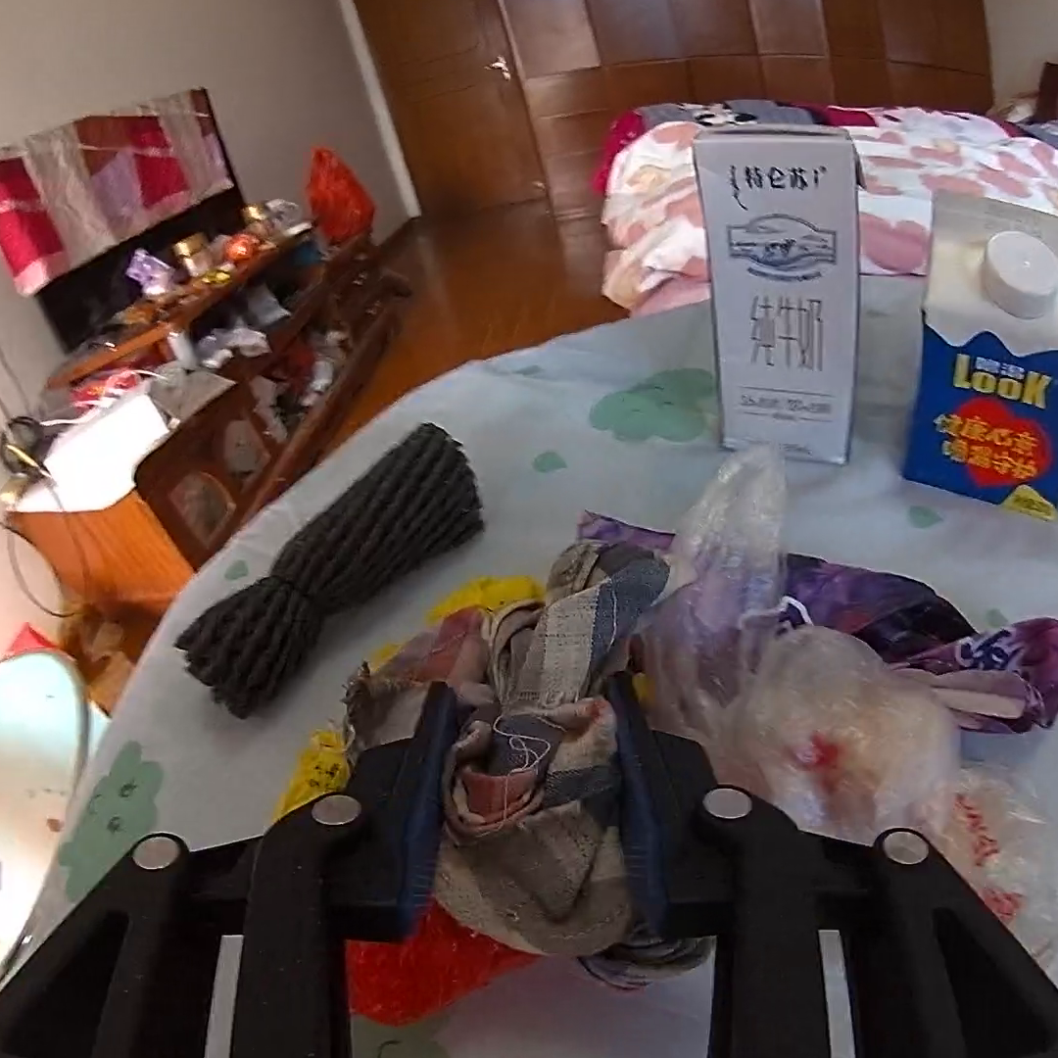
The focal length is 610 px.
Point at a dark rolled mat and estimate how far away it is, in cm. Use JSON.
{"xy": [344, 568], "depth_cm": 19.9}
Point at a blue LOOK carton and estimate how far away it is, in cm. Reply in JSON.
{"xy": [1004, 371], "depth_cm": 15.4}
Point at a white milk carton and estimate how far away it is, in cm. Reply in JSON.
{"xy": [784, 292], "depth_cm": 18.4}
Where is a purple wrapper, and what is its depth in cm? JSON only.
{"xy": [970, 645], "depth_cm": 12.5}
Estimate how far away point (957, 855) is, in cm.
8.5
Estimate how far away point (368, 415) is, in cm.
165.7
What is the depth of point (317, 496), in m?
0.273
